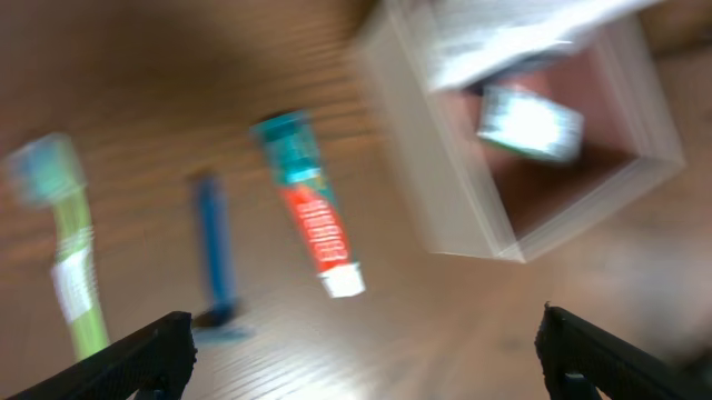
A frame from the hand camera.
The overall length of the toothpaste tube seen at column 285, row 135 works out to 15 cm.
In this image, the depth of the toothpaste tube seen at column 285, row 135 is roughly 27 cm.
